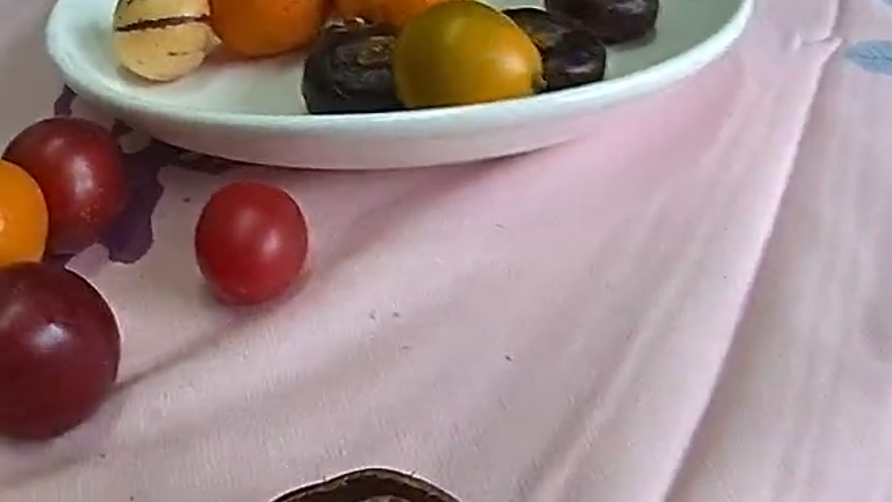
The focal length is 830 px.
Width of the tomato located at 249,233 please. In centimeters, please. About 2.7 centimeters.
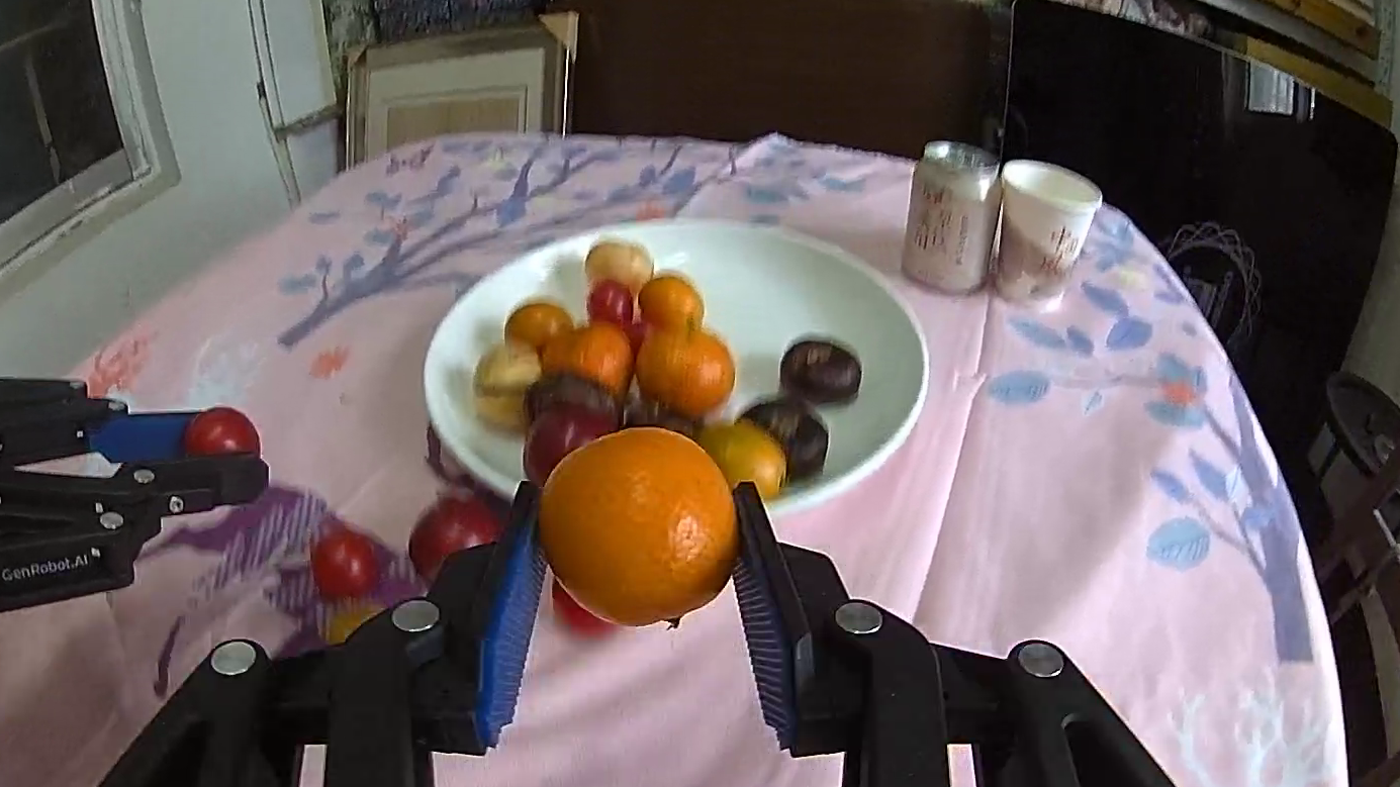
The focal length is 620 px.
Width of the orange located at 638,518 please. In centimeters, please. About 3.5 centimeters.
